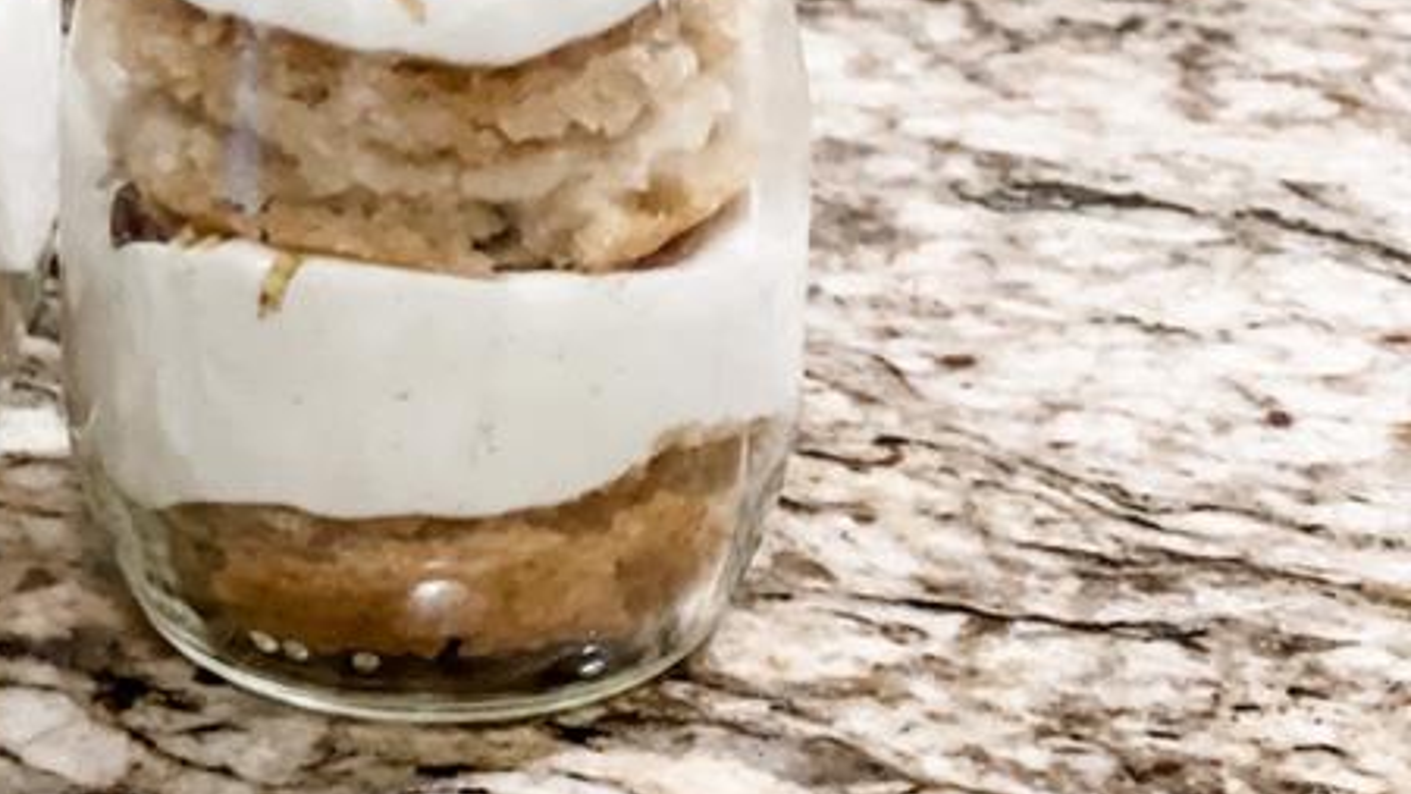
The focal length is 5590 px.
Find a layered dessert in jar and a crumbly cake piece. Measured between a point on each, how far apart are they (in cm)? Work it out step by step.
Layered dessert in jar: pixel (437, 174), depth ≈ 50.4 cm
Crumbly cake piece: pixel (428, 133), depth ≈ 50.3 cm
Offset in the image plane ≈ 0.4 cm
Depth offset = 50.4 − 50.3 = 0.1 cm
Distance = √(offset in the image plane² + depth offset²) = √(0.4² + 0.1²) = 0.4 cm
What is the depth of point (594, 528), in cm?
52.0
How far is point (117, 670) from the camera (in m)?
0.539
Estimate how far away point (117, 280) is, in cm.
52.9
